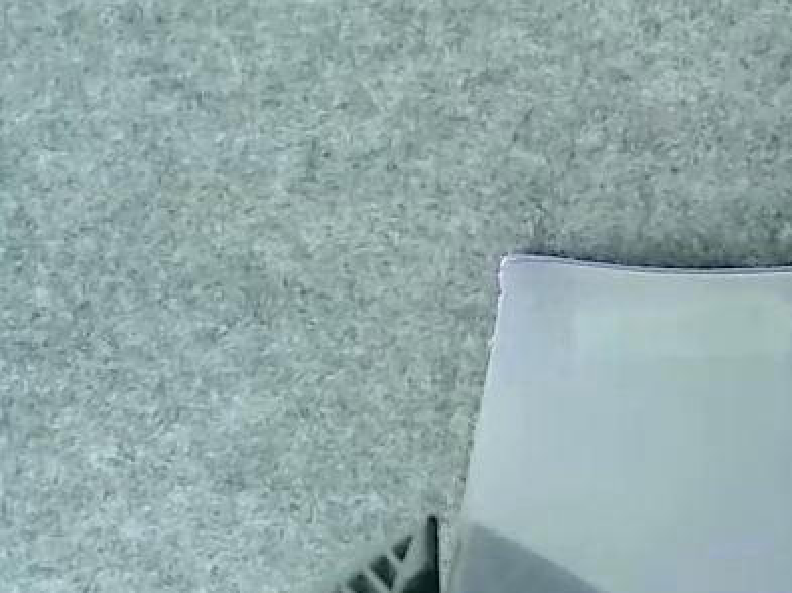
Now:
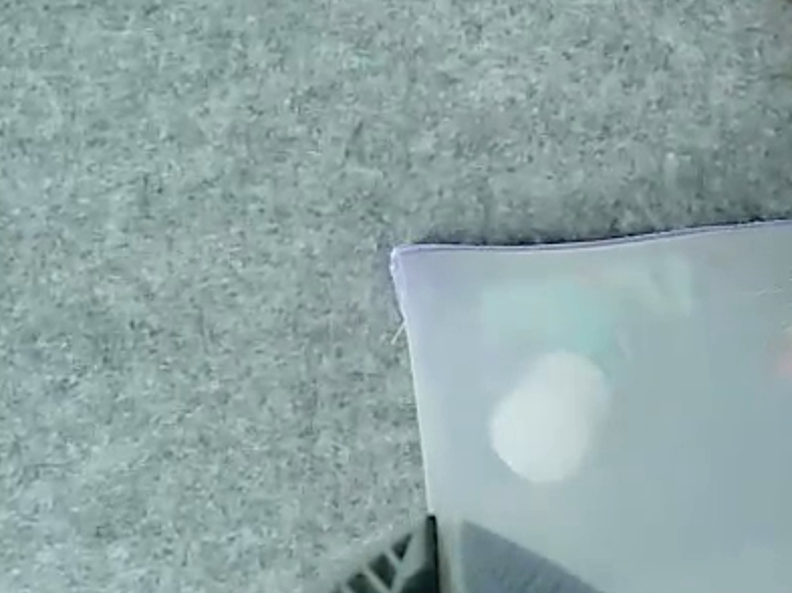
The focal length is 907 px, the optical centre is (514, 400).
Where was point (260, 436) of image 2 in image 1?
[397, 405]
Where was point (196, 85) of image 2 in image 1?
[373, 57]
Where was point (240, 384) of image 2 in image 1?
[384, 351]
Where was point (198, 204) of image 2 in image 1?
[362, 173]
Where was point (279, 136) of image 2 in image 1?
[448, 114]
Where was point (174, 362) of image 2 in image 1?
[321, 323]
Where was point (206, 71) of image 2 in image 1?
[384, 45]
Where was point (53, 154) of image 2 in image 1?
[229, 110]
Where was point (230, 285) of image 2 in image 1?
[385, 254]
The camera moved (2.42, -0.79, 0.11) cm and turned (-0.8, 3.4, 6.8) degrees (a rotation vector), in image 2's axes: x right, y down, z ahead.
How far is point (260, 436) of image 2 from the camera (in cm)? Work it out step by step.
In image 1: (397, 405)
Lens distortion: small
With the camera's turn undone = (397, 405) rotated by (0.8, -3.4, -6.8) degrees = (343, 410)
Shift in x = 343 - 260 = 83 px
Pixels from centre = 343 - 514 = -171 px
Depth = (focal length × move right - pixels from centre × move ahead) / shift = (907 × 2.42 - (-171) × 0.11) / 83 = (2194.94 - (-18.81)) / 83 = 2213.75 / 83 = 26.7 cm
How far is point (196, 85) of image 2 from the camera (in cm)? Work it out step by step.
In image 1: (373, 57)
Lens distortion: small
With the camera's turn undone = (373, 57) rotated by (0.8, -3.4, -6.8) degrees = (275, 61)
Shift in x = 275 - 196 = 79 px
Pixels from centre = 275 - 514 = -239 px
Depth = (focal length × move right - pixels from centre × move ahead) / shift = (907 × 2.42 - (-239) × 0.11) / 79 = (2194.94 - (-26.29)) / 79 = 2221.23 / 79 = 28.1 cm
